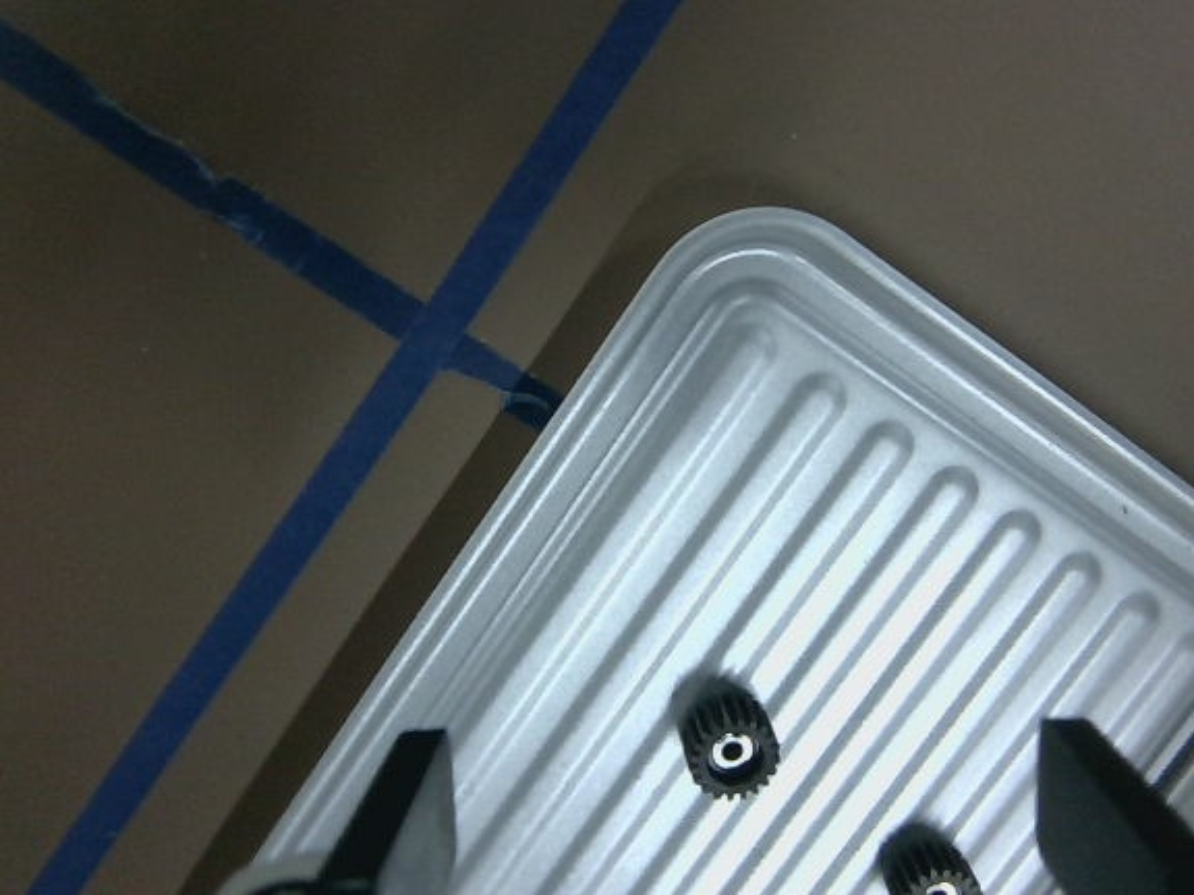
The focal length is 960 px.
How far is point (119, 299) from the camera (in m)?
0.195
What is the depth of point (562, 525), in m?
0.213
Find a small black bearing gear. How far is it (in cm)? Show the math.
Pixel: (730, 744)
Edge pixels: (692, 708), (766, 781)
Span in the image = √((766 - 692)² + (781 - 708)²) = 104 px
Real span ≈ 2.3 cm
Depth = focal length · real span / span in the image = 960 · 2.3 / 104 = 21.2 cm
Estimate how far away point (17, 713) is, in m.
0.208
